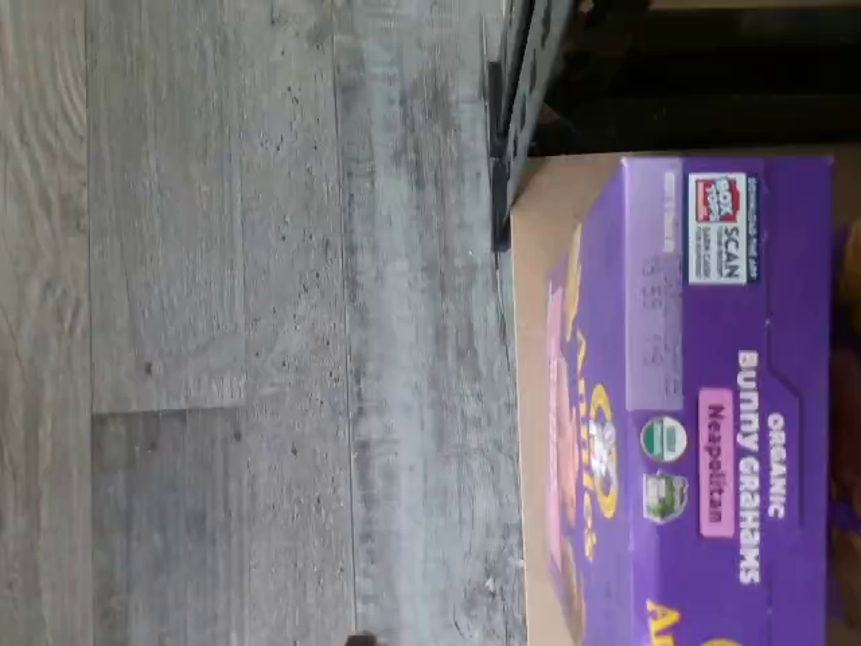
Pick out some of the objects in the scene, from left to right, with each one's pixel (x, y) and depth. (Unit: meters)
1. brown cardboard box: [557, 193]; 0.387 m
2. black metal rack: [568, 76]; 0.324 m
3. purple bunny grahams box: [688, 312]; 0.180 m

